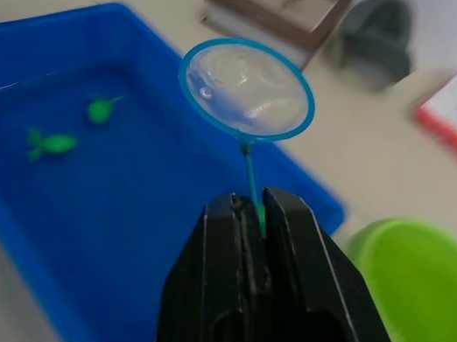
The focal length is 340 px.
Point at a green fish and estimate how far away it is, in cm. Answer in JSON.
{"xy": [55, 144], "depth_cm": 26.3}
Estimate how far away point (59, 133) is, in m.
0.277
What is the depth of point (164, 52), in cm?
28.7
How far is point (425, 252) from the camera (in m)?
0.256
